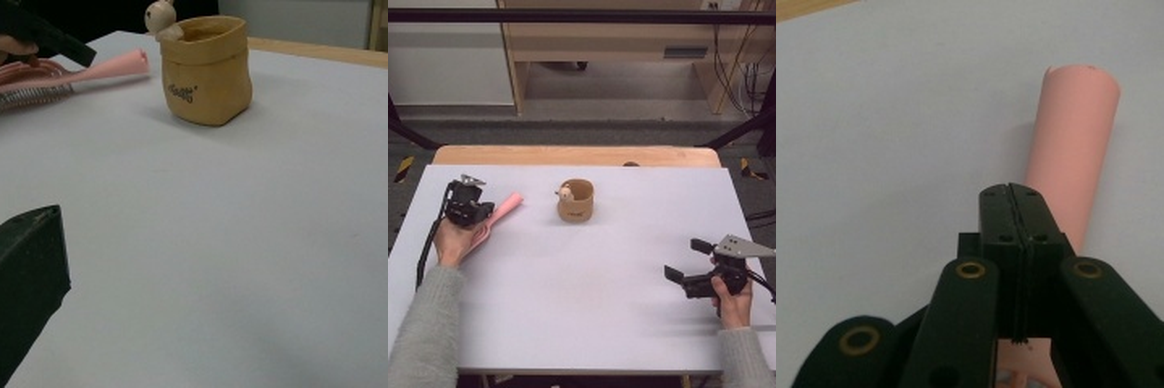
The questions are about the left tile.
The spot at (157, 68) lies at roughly 472 millimeters from the camera.
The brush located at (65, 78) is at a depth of 431 millimeters.
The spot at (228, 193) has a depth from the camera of 244 millimeters.
